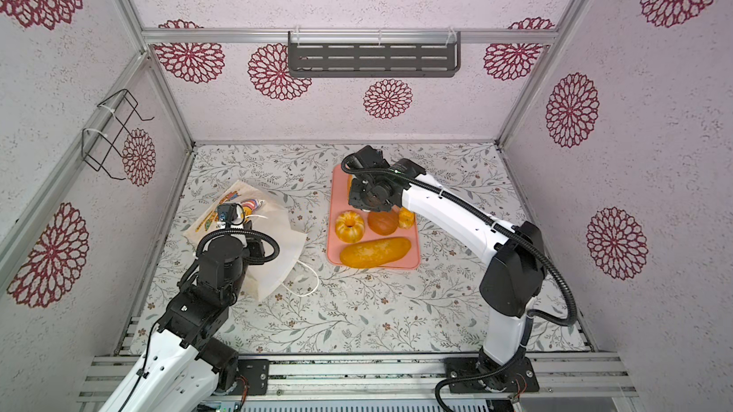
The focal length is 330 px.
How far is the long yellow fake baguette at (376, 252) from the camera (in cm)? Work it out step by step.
Edges: (341, 261), (412, 243)
Real size ~ 20.7 cm
Size in pixels = sqrt((412 - 341)**2 + (261 - 243)**2) = 73 px
Depth = focal length * real size / size in pixels = 330 * 20.7 / 73 = 93.6 cm
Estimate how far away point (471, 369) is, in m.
0.76
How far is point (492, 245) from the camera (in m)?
0.49
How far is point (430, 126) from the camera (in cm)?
124.7
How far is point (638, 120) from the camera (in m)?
0.73
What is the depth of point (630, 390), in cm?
75.5
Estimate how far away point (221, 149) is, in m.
1.23
